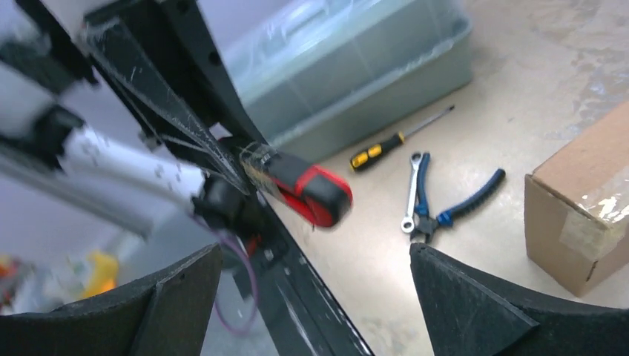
How far does the camera sit from the point at (464, 157)? Give it in inches. Round it.
19 in

Which one is more distant from the lens: the yellow-and-black screwdriver or the point at (558, 145)?
The yellow-and-black screwdriver

What's the length of the vector from the point at (534, 108) to the point at (548, 247)? Give it in inches. Round it.
10 in

